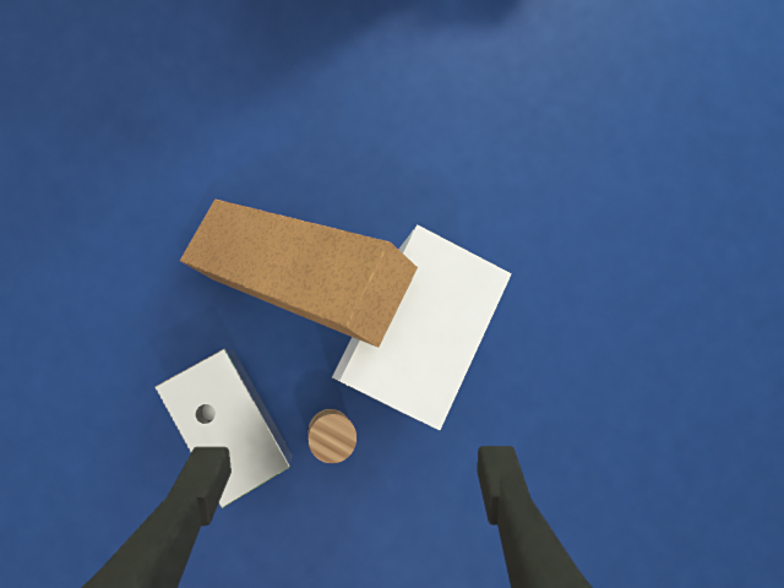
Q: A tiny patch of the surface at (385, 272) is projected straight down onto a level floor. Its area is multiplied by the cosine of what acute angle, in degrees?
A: 45
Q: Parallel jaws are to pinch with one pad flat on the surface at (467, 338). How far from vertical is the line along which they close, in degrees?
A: 0
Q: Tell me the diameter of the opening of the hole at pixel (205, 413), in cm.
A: 1.0
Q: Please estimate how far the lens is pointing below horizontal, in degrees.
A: 79
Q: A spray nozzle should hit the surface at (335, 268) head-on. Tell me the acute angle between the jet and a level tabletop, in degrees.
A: 45
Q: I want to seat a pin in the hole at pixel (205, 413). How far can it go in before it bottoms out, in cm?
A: 1.9
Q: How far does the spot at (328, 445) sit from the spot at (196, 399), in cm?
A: 7.1
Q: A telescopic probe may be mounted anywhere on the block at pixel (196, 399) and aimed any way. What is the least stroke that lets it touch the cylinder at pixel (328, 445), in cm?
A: 1.3
